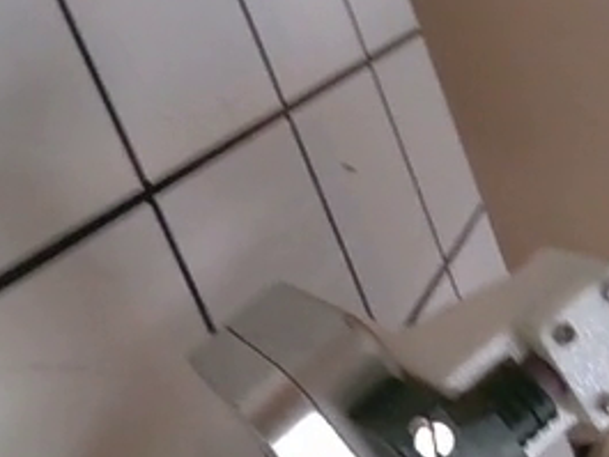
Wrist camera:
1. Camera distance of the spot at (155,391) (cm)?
21.9 cm.
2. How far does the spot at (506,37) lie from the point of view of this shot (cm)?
The camera is 57.0 cm from the spot at (506,37).
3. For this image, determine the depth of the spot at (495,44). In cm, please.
Approximately 57.2 cm.
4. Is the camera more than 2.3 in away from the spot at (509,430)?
yes
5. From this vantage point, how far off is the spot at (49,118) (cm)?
It's about 21.6 cm away.
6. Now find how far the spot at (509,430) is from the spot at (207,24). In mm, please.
202 mm or so.
